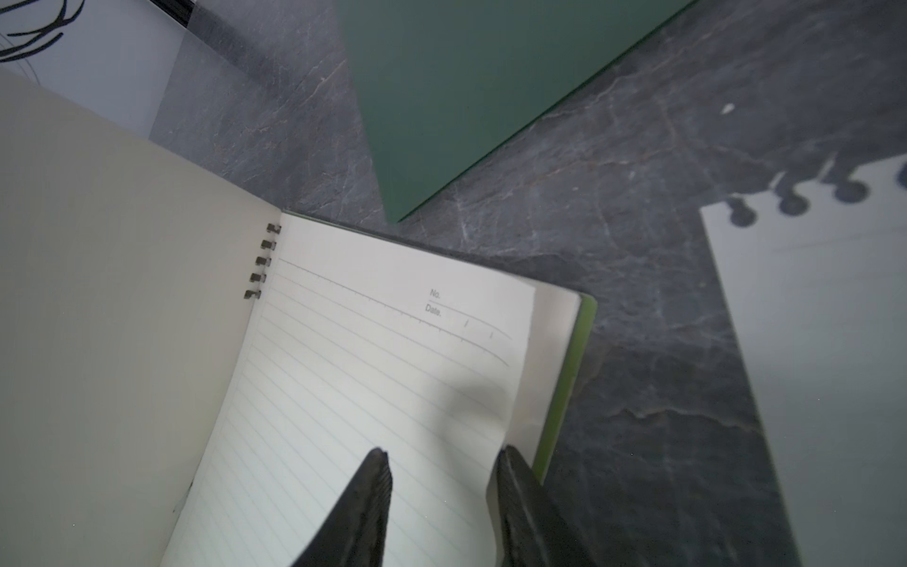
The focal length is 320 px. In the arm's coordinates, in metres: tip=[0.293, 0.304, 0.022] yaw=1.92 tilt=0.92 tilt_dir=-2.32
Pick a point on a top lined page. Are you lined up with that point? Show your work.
Top lined page: at (382, 357)
Going straight down, the gripper lands at: (464, 458)
Gap right in the picture ≈ -0.036 m
Gap up in the picture ≈ 0.031 m
Picture right, in the arm's axes = (cos(yaw), sin(yaw)) = (cos(1.92), sin(1.92)) = (-0.342, 0.940)
Picture up, in the arm's axes = (-sin(yaw), cos(yaw)) = (-0.940, -0.342)
Move = gap right × picture right + gap up × picture up = -0.036 × (-0.342, 0.940) + 0.031 × (-0.940, -0.342) = (-0.017, -0.044) m
New position = tip + move = (0.293, 0.304) + (-0.017, -0.044) = (0.276, 0.260) m
Length of the move = √((-0.017)² + (-0.044)²) = 0.047 m
Lined up (within 0.02 m)? 0.047 ≥ 0.02, so no
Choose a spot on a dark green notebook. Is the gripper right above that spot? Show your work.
Dark green notebook: at (458, 69)
Going straight down, the gripper lands at: (464, 458)
Gap right in the picture ≈ 0.001 m
Gap up in the picture ≈ 0.155 m
Picture right, in the arm's axes = (cos(yaw), sin(yaw)) = (cos(1.92), sin(1.92)) = (-0.342, 0.940)
Picture up, in the arm's axes = (-sin(yaw), cos(yaw)) = (-0.940, -0.342)
Move = gap right × picture right + gap up × picture up = 0.001 × (-0.342, 0.940) + 0.155 × (-0.940, -0.342) = (-0.146, -0.052) m
New position = tip + move = (0.293, 0.304) + (-0.146, -0.052) = (0.147, 0.252) m
Length of the move = √((-0.146)² + (-0.052)²) = 0.155 m
Lined up (within 0.02 m)? 0.155 ≥ 0.02, so no
